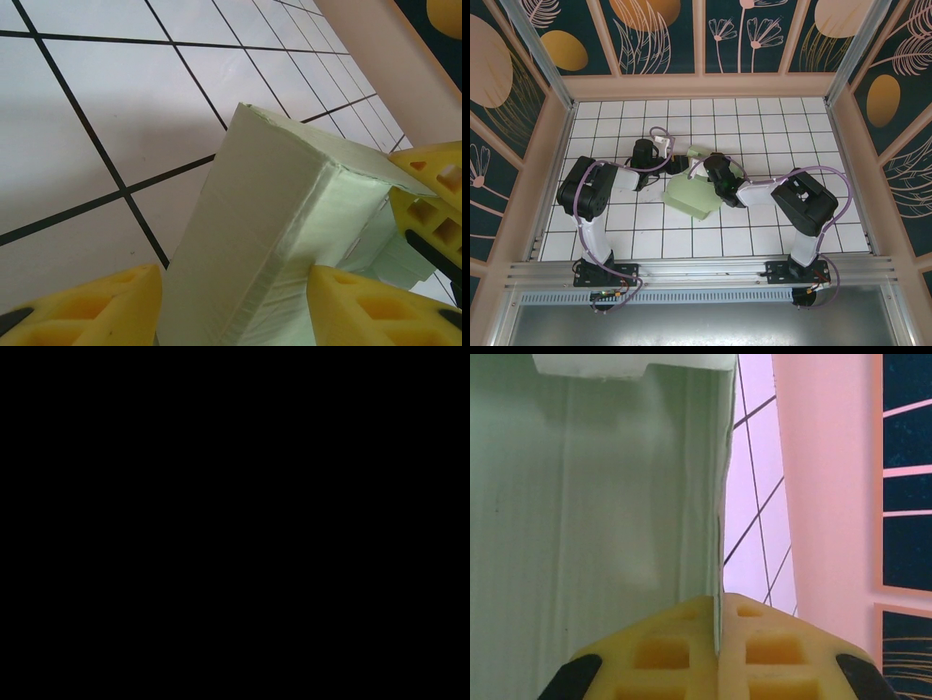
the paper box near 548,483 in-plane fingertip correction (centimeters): left: 4; up: 3
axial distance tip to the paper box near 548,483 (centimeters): 2
